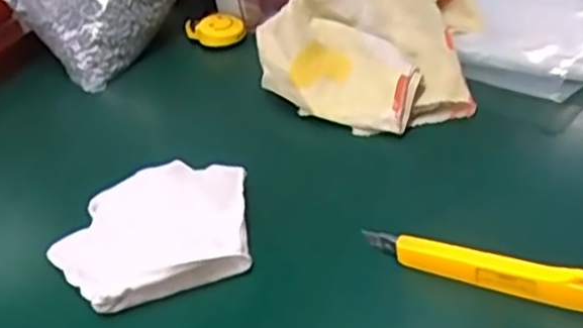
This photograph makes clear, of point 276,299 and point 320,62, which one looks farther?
point 320,62

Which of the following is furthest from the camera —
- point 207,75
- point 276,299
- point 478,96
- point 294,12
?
point 207,75

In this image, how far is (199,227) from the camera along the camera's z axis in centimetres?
41.0

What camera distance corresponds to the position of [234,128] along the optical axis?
1.891 ft

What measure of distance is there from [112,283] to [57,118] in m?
0.310

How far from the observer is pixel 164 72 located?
0.685 metres

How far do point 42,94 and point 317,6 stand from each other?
265 millimetres

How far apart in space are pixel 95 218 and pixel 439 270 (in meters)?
0.206

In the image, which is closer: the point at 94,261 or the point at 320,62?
the point at 94,261

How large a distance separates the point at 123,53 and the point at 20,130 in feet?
0.372

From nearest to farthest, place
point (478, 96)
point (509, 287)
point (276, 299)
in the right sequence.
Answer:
point (509, 287) → point (276, 299) → point (478, 96)

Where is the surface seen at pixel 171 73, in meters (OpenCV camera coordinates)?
(-0.112, -0.086, 0.679)

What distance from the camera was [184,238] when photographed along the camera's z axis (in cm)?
40.1

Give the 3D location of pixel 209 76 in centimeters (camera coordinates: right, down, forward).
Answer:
(-7.3, -7.9, 64.7)

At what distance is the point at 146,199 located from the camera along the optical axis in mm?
434

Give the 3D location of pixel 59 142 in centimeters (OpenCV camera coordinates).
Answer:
(-20.6, -1.9, 65.7)

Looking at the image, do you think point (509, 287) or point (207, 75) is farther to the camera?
point (207, 75)

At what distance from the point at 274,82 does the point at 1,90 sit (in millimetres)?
263

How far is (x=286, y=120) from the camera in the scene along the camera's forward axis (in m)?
0.533

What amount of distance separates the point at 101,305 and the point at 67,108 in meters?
0.316

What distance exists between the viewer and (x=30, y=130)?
0.654 m

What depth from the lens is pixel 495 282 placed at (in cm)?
34.5

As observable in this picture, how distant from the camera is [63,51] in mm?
649
